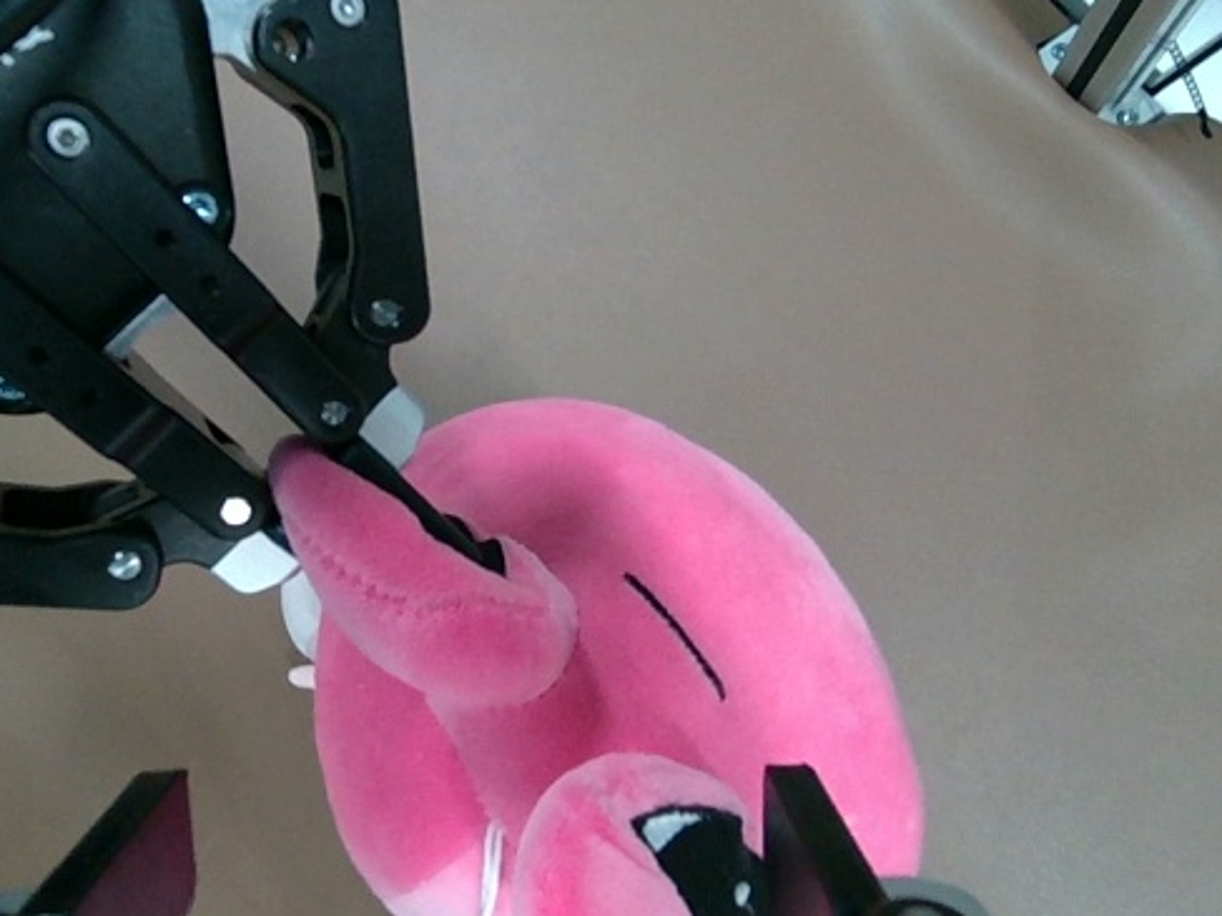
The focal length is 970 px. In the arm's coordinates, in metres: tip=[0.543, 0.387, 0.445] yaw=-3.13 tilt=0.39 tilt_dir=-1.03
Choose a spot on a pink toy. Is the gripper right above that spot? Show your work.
Pink toy: pixel (550, 736)
Going straight down, the gripper lands at: (528, 756)
Gap right in the image ≈ 0.005 m
Gap up in the image ≈ 0.004 m
Image right, in the arm's axes = (cos(yaw), sin(yaw)) = (cos(-3.13), sin(-3.13)) = (-1.000, -0.012)
Image up, in the arm's axes = (-sin(yaw), cos(yaw)) = (0.012, -1.000)
Move = gap right × image right + gap up × image up = 0.005 × (-1.000, -0.012) + 0.004 × (0.012, -1.000) = (-0.005, -0.004) m
New position = tip + move = (0.543, 0.387) + (-0.005, -0.004) = (0.538, 0.383) m
Length of the move = √((-0.005)² + (-0.004)²) = 0.006 m
Lined up (within 0.02 m)? 0.006 < 0.02, so yes
